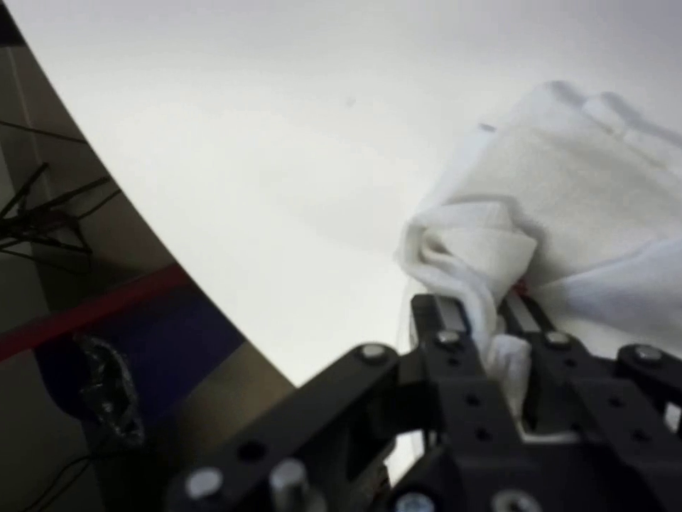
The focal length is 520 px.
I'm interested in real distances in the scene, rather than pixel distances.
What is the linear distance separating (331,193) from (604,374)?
0.384 feet

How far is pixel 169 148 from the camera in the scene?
23.5cm

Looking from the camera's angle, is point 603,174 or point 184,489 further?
point 603,174

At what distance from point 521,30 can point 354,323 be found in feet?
0.414

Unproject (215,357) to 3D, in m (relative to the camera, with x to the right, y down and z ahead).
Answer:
(-0.299, 0.243, 1.272)

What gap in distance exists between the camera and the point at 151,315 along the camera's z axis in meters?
1.189

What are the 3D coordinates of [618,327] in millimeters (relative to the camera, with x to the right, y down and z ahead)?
(87, 22, 158)

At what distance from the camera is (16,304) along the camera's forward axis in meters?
1.807

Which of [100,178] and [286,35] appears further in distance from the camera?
[100,178]

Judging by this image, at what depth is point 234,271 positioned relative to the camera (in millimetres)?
243

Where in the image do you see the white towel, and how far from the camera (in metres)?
[586,192], 0.148 metres

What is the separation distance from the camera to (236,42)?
19.4 cm

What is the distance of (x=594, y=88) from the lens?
0.138 metres

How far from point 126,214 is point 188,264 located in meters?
1.401

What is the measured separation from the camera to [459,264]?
155 millimetres

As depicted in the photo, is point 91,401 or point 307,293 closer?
point 307,293

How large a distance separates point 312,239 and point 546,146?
0.098m

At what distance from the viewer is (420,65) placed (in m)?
0.160
